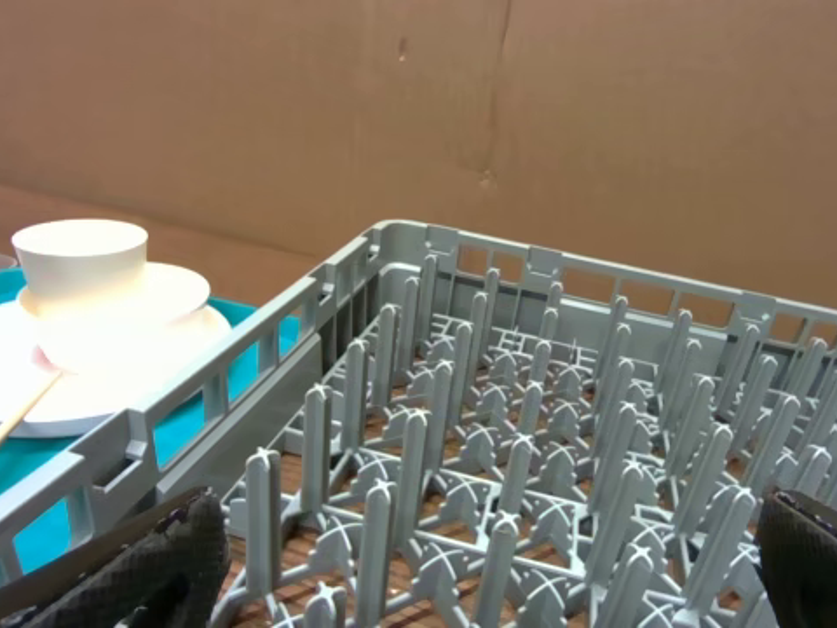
(1) The gripper needs to line up with the teal tray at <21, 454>; what side-to-side move does that take, in inches?
Solution: 10.7 inches to the left.
(2) Determine the axial distance between the fingertips and the teal tray. Report lengths in inches.
Solution: About 7.3 inches.
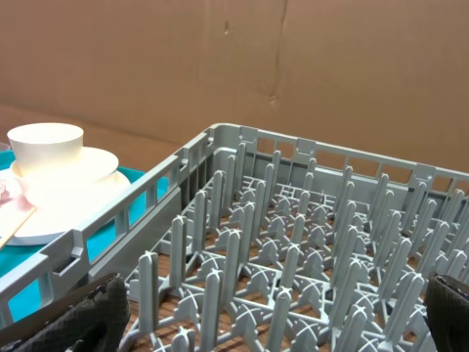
(3) The gripper needs to line up with the round white plate at <50, 221>; what side-to-side move does that take, in inches?
Solution: 9.8 inches to the left.
(4) Determine the axial distance between the fingertips and the round white plate at <50, 221>. Report lengths in inches.
Solution: About 8.6 inches.
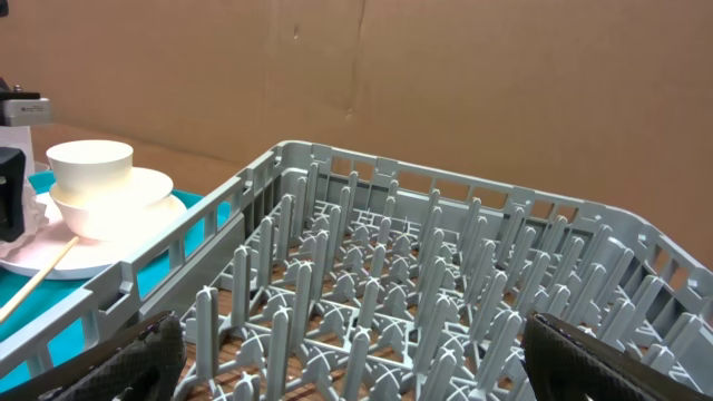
(5) The gripper needs to line up with the round white plate at <93, 255>; what side-to-side move does that take, in inches?
Solution: 9.8 inches to the left.
(6) Determine the axial distance between the fingertips and the white bowl at <90, 163>. Report lengths in inches.
Solution: About 10.7 inches.
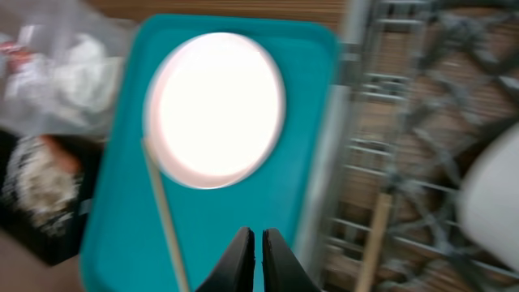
(7) The gripper needs to line up with the chopstick at <152, 163>; what side-to-side move does that take, in inches?
Solution: 5.8 inches to the left.
(8) Determine the axial distance between the fingertips and the teal tray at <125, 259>. Report lengths in inches.
Solution: About 7.8 inches.
